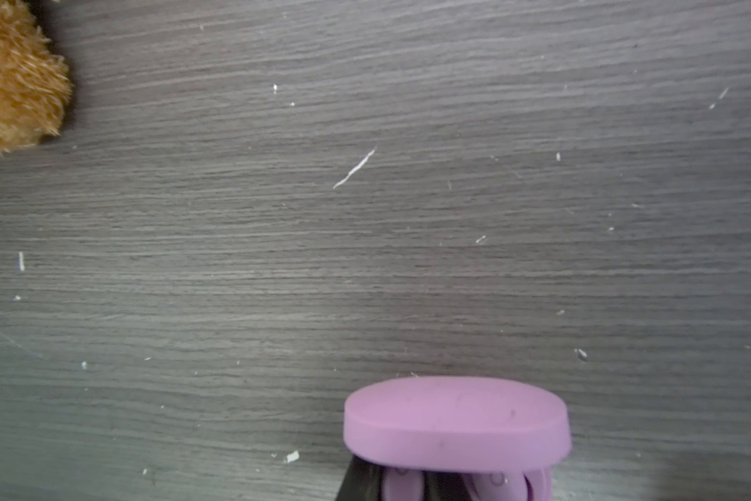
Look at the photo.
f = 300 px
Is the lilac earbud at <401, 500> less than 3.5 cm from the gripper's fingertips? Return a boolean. true
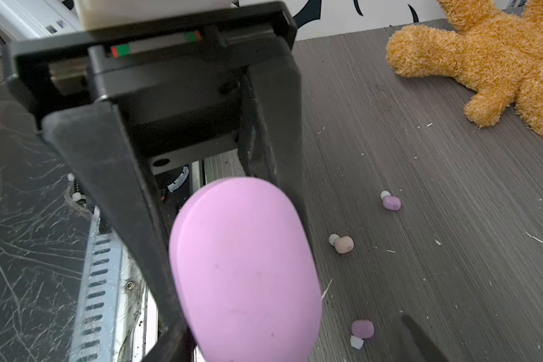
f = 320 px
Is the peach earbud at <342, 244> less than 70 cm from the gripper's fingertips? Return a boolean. true
